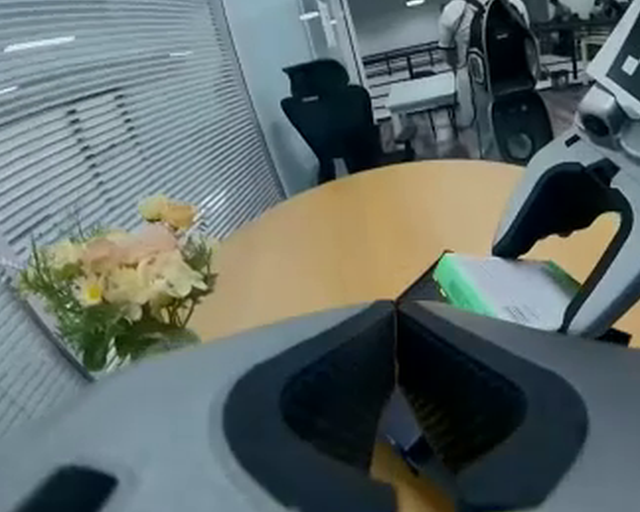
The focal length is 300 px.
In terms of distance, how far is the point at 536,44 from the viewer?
3.045 feet

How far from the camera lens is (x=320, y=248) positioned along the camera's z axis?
71.3 cm

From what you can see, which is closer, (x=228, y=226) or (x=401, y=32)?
(x=228, y=226)

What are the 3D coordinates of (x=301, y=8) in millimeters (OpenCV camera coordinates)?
(-245, -1853, 1802)

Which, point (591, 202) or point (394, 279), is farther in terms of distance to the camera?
point (394, 279)

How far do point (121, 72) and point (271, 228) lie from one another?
2.013 feet

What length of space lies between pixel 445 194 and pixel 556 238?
311 mm

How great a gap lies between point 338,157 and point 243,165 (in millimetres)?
531

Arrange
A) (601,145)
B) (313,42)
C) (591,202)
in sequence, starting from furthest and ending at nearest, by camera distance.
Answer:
1. (313,42)
2. (591,202)
3. (601,145)

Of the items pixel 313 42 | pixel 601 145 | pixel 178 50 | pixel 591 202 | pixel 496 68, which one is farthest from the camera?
pixel 313 42

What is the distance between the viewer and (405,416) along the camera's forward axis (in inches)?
11.44

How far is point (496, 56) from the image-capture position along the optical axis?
1011 mm

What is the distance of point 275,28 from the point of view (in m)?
1.459

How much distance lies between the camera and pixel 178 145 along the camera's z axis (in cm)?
91.2

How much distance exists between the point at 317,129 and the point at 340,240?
93.8 cm

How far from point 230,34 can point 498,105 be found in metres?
1.358

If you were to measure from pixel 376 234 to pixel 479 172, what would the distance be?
0.361 metres

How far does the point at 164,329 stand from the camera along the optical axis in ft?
0.932

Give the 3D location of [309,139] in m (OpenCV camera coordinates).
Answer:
(-0.075, -0.609, 1.518)

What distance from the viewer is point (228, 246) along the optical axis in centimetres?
87.4

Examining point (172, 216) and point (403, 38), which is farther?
point (403, 38)

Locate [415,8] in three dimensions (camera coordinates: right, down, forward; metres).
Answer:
(1.341, -3.737, 3.333)

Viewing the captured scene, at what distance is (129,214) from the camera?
750 mm
